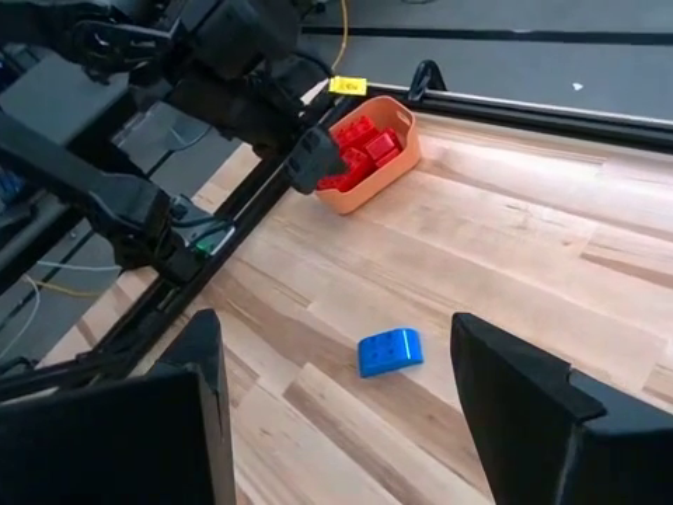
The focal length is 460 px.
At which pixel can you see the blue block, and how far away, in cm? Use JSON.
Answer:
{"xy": [390, 351], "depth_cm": 42.4}

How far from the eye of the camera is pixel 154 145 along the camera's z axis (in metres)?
2.925

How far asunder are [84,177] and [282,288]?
252 millimetres

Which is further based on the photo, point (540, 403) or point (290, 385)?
point (290, 385)

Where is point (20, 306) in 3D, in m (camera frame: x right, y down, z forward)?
(-1.746, 0.298, 2.528)

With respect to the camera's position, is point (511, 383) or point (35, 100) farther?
point (35, 100)

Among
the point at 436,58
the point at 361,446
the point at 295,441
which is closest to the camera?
the point at 361,446

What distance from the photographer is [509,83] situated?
6.281ft

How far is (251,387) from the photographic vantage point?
1.630ft

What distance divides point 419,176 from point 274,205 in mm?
220

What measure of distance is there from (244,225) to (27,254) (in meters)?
0.498

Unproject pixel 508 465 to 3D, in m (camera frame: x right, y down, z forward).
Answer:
(0.030, 0.038, 0.079)

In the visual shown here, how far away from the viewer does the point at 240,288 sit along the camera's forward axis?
0.597 metres

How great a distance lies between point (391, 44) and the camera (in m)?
2.517

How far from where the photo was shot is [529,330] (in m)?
0.398

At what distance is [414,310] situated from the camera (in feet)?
1.514

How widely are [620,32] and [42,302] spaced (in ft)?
10.000

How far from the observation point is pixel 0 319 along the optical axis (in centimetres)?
253.1

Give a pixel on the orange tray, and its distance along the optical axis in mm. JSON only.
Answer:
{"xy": [365, 155], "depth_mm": 558}
